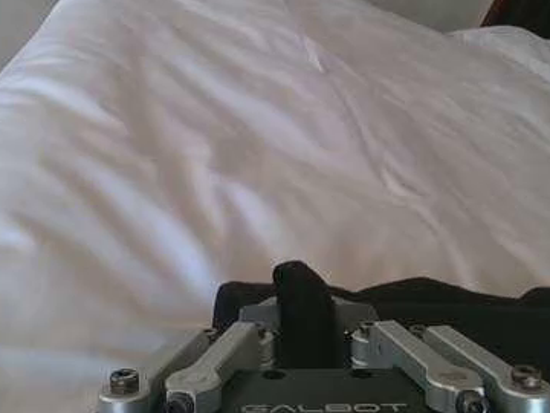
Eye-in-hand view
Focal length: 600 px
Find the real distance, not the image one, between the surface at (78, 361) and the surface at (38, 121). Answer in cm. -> They're about 20.6cm apart.
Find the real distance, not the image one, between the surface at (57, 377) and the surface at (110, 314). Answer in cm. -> They're about 3.9cm apart.
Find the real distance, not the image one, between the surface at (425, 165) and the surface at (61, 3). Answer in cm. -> They're about 48.7cm apart.
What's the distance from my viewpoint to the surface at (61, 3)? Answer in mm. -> About 729mm from the camera.
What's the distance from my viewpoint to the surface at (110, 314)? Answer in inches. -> Its depth is about 10.0in.
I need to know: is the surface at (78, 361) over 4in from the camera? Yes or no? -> yes
